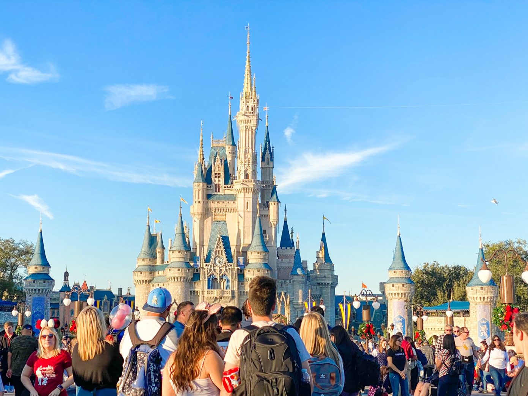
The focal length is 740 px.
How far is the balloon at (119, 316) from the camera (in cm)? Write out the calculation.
Opposite edges: (121, 303), (121, 329)
Real size ~ 30.1 cm
Size in pixels = 329 - 303 = 26 px
Distance from the camera = focal length * real size / size in pixels = 740 * 30.1 / 26 = 856.7 cm
